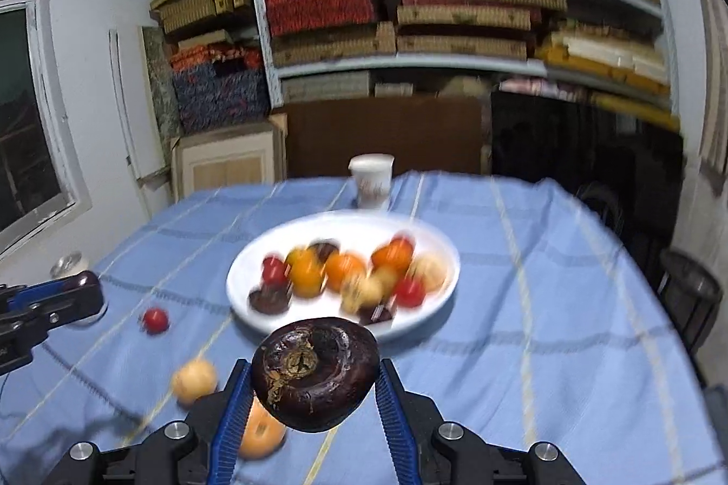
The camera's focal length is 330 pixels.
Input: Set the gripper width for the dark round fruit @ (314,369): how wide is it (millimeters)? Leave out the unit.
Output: 44
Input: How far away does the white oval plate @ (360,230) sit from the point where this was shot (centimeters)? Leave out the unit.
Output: 45.4
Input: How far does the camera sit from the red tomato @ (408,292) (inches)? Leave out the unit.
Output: 12.2
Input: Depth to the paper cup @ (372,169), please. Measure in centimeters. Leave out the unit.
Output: 50.7
